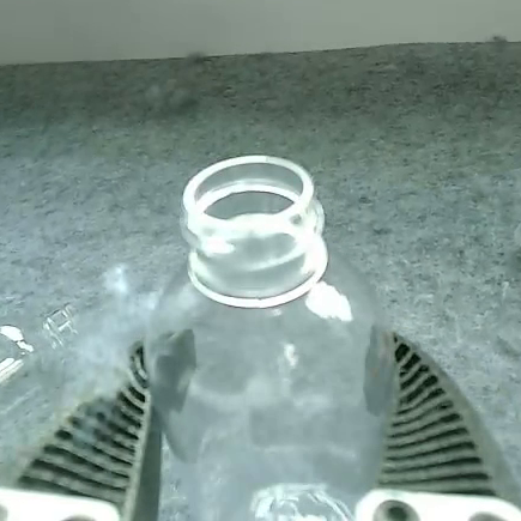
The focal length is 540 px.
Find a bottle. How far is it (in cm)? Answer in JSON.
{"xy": [271, 356], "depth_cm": 9.6}
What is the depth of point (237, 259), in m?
0.091
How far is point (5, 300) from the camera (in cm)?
29.9
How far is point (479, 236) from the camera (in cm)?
26.4
